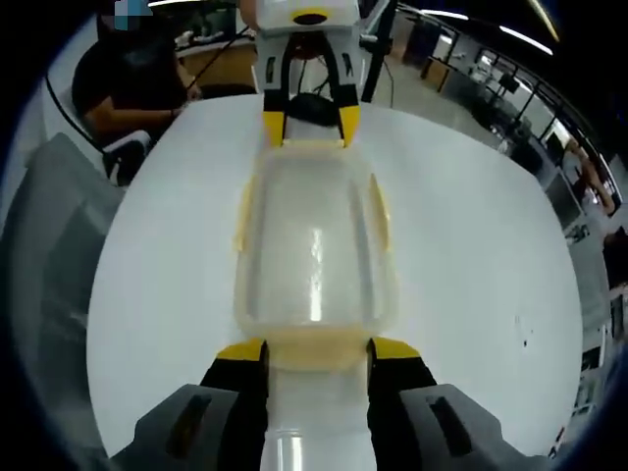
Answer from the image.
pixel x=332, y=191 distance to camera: 0.221 metres
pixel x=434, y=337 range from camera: 0.165 metres
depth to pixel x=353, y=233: 0.196 metres
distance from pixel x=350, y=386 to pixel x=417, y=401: 0.119 metres
